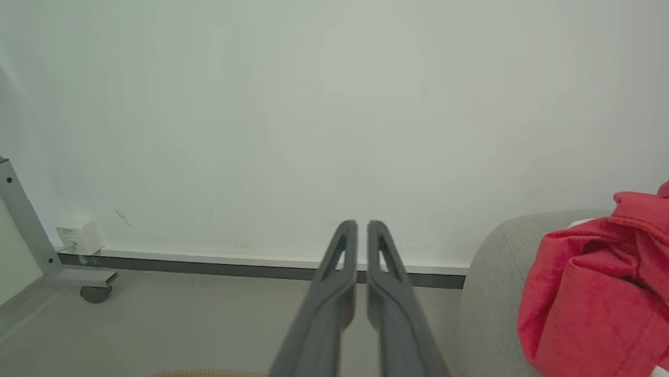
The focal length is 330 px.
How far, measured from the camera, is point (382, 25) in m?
0.588

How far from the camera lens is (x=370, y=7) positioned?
1.906ft

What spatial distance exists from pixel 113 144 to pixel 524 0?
913 millimetres

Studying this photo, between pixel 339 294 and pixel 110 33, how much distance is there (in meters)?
0.854

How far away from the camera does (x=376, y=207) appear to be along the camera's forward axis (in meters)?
0.734

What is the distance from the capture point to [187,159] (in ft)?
2.606

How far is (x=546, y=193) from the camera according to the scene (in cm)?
63.2

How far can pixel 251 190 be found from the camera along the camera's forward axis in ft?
2.594

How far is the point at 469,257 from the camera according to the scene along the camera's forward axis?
731 millimetres

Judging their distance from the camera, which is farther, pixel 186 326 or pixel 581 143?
pixel 186 326

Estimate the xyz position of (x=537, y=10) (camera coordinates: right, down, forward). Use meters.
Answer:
(0.334, -0.296, 0.519)

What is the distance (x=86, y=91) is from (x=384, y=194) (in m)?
0.705

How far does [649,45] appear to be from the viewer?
493 mm

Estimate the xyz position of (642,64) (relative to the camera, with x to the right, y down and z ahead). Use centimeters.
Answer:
(52.4, -21.4, 50.6)

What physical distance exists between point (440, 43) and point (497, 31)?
0.097 meters

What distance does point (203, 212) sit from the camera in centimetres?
84.7

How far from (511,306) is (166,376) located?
484mm

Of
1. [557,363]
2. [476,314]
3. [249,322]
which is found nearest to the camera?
[557,363]

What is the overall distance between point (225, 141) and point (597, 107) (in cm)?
74.4

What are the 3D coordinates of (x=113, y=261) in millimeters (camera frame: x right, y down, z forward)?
(-630, 210, 966)

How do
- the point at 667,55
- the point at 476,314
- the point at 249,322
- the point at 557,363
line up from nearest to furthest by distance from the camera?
the point at 557,363
the point at 476,314
the point at 667,55
the point at 249,322

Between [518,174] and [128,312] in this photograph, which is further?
[128,312]

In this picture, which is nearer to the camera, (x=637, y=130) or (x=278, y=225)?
(x=637, y=130)
